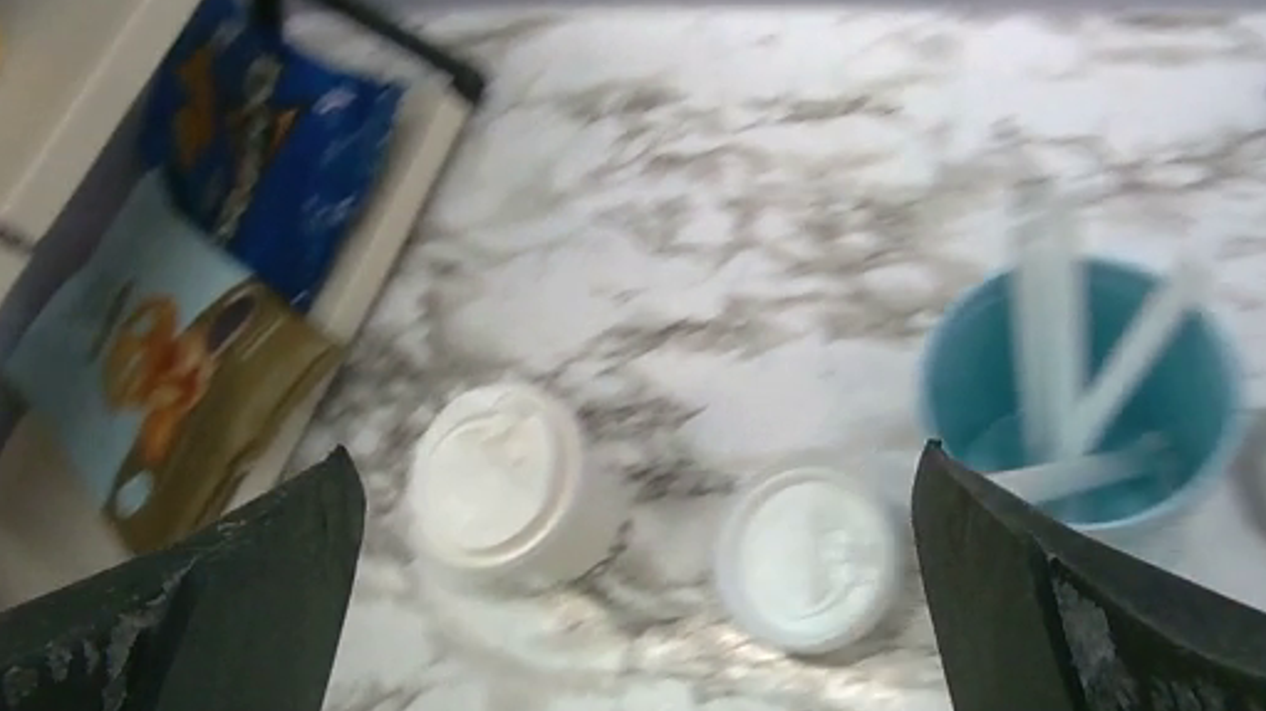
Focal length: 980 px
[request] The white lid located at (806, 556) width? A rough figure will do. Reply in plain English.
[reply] Close to 9 cm.
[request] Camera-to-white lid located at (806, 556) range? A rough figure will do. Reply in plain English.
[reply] Estimated at 48 cm.
